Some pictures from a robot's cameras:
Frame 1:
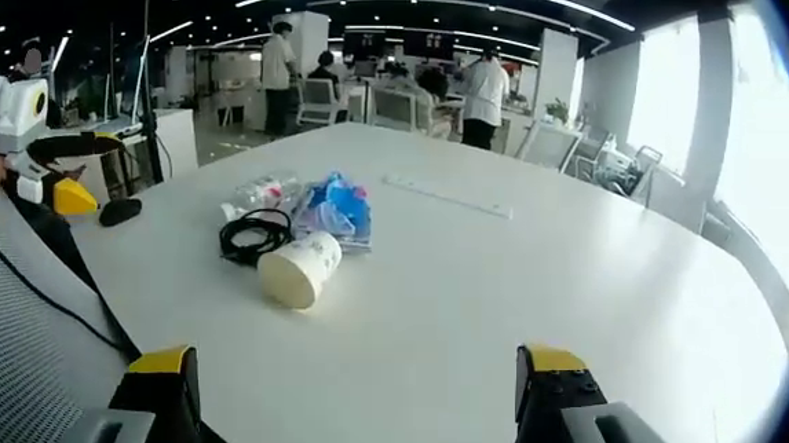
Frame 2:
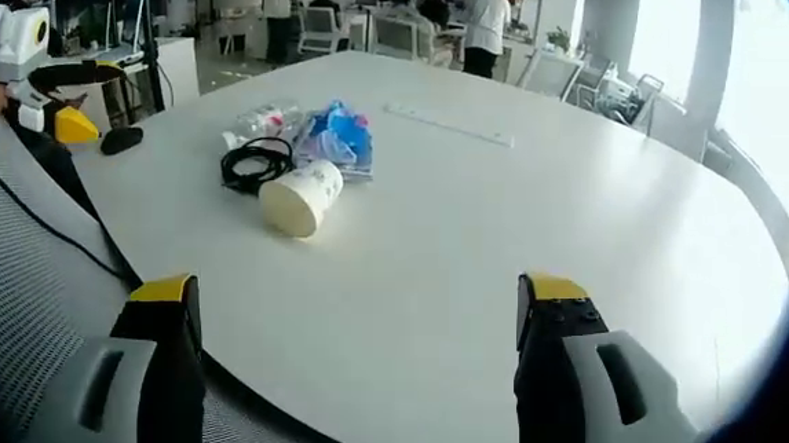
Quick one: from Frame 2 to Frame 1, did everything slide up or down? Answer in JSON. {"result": "down"}
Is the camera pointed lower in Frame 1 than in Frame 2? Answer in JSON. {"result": "no"}
